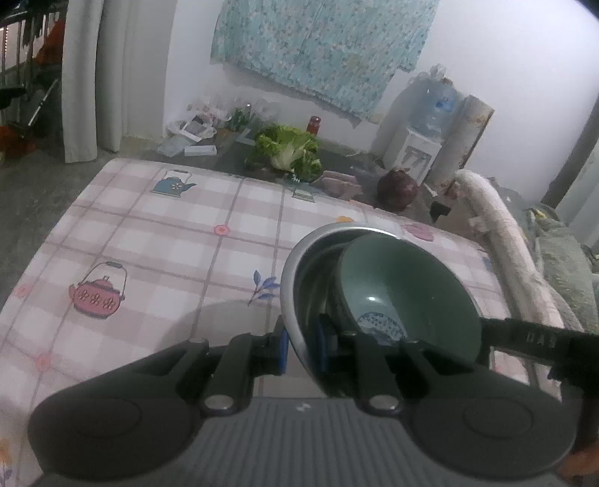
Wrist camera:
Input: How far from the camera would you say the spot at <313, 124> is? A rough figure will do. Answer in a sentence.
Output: The spot at <313, 124> has a depth from the camera of 1731 mm.
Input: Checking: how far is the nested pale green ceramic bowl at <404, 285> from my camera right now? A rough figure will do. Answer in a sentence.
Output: The range from the camera to the nested pale green ceramic bowl at <404, 285> is 207 mm.
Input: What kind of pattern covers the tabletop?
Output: Checks with teapots and small flowers
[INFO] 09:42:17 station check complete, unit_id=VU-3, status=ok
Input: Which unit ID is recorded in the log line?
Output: VU-3
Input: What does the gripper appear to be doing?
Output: Handling the bowls
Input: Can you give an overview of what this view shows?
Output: A dark gripper is at a table with a patterned cover, next to a green bowl and a metal bowl. Behind the table are a leafy green vegetable, assorted clutter and a large clear water bottle. A light blue patterned cloth hangs on the white wall.
